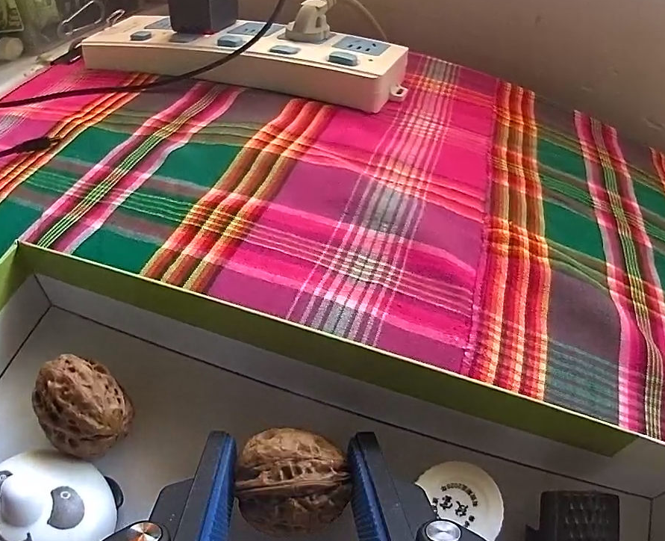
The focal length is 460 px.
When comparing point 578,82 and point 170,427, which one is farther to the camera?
point 578,82

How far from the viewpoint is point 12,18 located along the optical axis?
348 millimetres

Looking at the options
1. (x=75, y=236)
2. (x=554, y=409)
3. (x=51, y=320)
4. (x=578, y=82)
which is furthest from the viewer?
(x=578, y=82)

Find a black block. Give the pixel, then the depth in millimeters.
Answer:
(579, 520), 96 millimeters

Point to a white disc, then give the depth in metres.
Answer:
(460, 497), 0.103 metres

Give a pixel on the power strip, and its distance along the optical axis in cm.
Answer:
(249, 60), 27.9 cm

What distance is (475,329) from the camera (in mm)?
167

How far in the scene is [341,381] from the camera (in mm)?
124

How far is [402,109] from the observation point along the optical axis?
0.286 metres

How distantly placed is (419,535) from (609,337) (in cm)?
14.1

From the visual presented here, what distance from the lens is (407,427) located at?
0.419ft

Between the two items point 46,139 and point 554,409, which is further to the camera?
point 46,139

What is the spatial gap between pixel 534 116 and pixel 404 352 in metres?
0.249

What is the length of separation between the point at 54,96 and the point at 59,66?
83mm

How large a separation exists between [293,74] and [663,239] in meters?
0.252

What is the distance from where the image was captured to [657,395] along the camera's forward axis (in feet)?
0.500

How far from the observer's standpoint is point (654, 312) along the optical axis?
187 mm

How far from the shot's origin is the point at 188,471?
11.9 cm

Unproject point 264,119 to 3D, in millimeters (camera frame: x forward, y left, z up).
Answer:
(256, 38, 88)

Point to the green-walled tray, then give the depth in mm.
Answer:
(290, 344), 121 mm

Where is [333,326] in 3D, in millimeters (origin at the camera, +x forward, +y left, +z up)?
(160, 0, -20)
